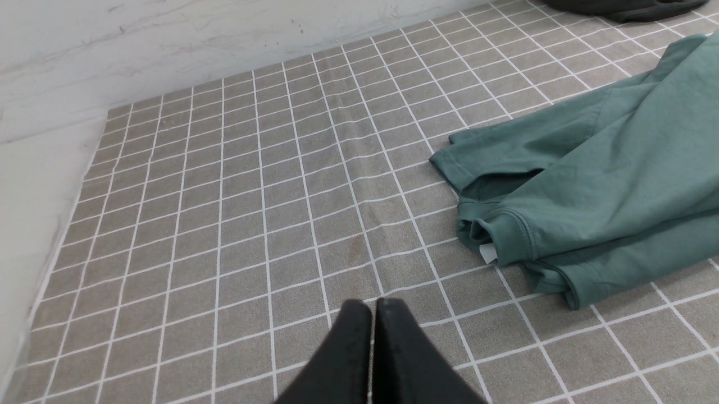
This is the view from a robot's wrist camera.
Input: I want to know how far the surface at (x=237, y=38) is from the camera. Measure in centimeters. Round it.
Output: About 78 centimeters.
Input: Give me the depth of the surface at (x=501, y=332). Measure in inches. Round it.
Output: About 15 inches.
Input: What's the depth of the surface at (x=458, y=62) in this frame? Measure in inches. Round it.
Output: About 27 inches.
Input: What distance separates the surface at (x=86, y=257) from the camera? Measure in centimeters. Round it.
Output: About 54 centimeters.
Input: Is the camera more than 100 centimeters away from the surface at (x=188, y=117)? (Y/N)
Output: N.
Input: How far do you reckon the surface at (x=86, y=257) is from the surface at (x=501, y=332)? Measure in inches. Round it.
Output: About 17 inches.
